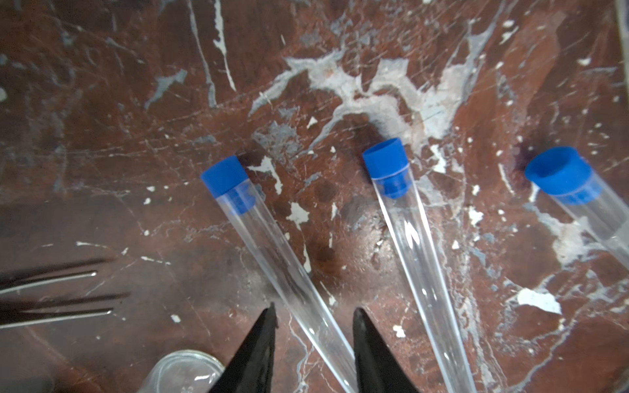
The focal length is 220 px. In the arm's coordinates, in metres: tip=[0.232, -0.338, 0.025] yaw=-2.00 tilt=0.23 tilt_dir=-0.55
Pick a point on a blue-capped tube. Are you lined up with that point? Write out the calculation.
Blue-capped tube: pixel (560, 172)
Spot straight below the gripper: (310, 294)
Offset right in the image ≈ 0.096 m
Offset up in the image ≈ 0.059 m
Image right, in the arm's axes = (cos(yaw), sin(yaw)) = (cos(-2.00), sin(-2.00)) = (-0.416, -0.909)
Image up, in the arm's axes = (-sin(yaw), cos(yaw)) = (0.909, -0.416)
Move = offset right · image right + offset up · image up = 0.096 · (-0.416, -0.909) + 0.059 · (0.909, -0.416) = (0.014, -0.112) m
Target = tip + move = (0.232, -0.338) + (0.014, -0.112) = (0.246, -0.450) m
Distance to move = √(0.014² + (-0.112)²) = 0.113 m
Lined up (within 0.02 m)? 0.113 ≥ 0.02, so no
